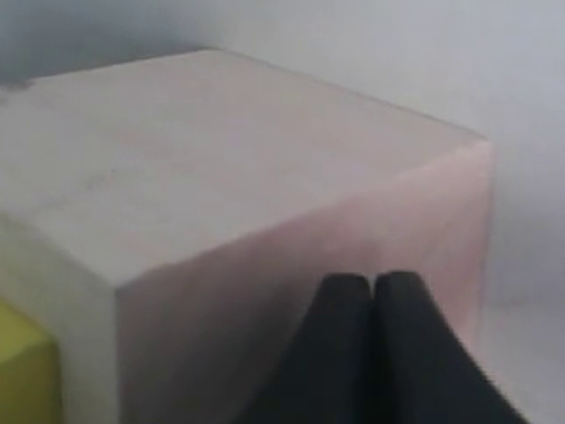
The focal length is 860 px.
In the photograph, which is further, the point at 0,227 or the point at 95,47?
the point at 95,47

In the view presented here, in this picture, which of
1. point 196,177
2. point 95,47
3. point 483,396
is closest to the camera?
point 483,396

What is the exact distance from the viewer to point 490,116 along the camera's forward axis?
0.494 ft

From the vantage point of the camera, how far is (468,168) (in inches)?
5.87

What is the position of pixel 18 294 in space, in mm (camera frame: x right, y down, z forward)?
(-35, 10, 121)

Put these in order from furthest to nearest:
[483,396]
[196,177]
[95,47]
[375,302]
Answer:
1. [95,47]
2. [196,177]
3. [375,302]
4. [483,396]

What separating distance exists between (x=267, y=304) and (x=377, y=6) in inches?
2.70

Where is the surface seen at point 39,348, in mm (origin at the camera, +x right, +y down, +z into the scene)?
(-30, 17, 115)

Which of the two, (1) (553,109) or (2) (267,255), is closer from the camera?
(2) (267,255)

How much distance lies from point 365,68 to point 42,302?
0.266 ft

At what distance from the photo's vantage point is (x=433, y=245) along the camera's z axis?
14.9 cm

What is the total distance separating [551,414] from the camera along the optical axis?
0.526ft

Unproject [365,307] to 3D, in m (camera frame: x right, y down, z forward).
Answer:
(0.010, 0.012, 0.106)

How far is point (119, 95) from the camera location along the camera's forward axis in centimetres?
17.0

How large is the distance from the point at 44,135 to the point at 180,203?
0.037m

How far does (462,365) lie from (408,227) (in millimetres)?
52

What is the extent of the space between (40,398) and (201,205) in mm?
31

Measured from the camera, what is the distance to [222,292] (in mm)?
116

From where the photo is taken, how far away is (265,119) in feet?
0.519

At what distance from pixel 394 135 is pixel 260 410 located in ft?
0.252

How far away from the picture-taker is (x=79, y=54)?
25.0 cm

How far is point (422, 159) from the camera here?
0.142m
